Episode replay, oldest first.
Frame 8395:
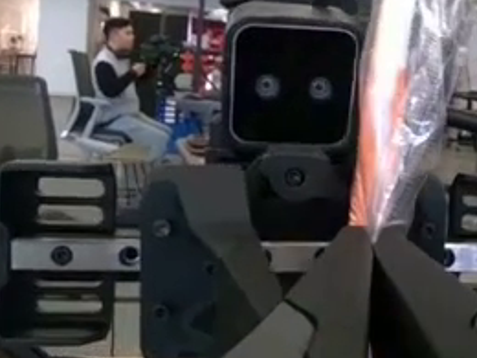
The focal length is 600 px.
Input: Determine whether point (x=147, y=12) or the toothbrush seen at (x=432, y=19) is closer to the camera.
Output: toothbrush seen at (x=432, y=19)
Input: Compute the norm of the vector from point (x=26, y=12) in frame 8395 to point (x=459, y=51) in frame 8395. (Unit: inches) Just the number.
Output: 208
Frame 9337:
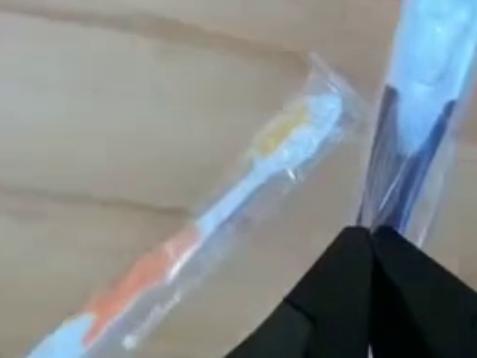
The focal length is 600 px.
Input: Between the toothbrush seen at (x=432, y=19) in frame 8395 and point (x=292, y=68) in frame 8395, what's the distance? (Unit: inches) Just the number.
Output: 4
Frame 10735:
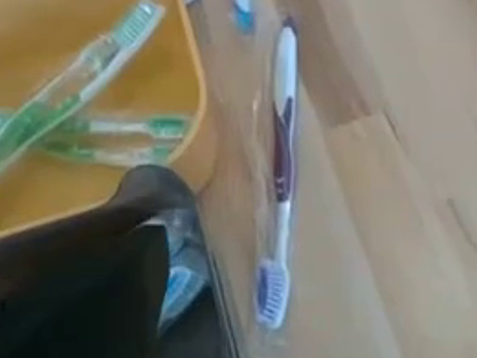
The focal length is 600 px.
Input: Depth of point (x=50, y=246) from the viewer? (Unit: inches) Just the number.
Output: 12
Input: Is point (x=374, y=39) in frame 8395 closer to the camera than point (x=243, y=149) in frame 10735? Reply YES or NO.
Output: YES
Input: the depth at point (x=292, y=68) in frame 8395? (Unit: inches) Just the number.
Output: 8
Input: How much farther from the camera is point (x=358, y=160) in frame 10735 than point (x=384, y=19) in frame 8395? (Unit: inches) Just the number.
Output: 9
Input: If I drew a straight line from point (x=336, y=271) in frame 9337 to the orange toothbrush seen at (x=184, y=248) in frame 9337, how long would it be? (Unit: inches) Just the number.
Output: 5
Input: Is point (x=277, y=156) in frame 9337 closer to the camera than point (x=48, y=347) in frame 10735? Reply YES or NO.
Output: NO
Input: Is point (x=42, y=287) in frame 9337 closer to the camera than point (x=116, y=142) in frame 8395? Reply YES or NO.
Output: YES
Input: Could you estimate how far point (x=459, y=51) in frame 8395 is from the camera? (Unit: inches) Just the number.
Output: 4
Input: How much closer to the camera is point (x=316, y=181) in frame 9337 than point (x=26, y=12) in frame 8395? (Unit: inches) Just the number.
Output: 186
